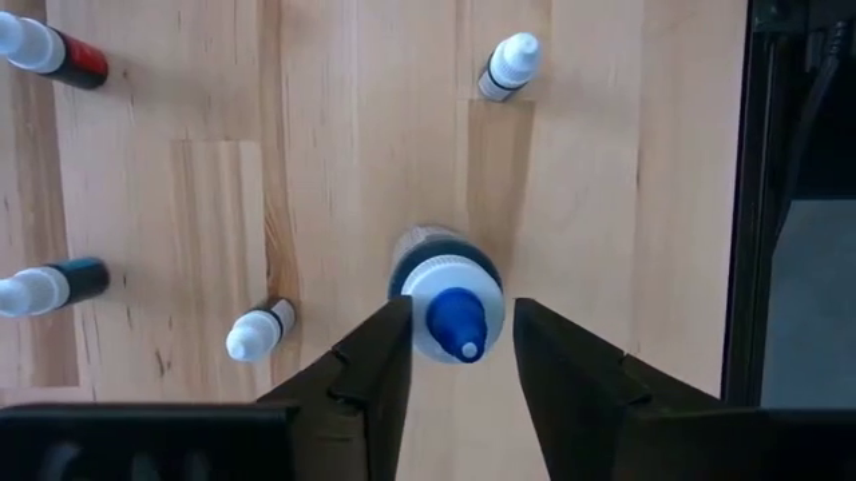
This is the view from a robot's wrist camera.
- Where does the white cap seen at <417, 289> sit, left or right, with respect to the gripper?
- left
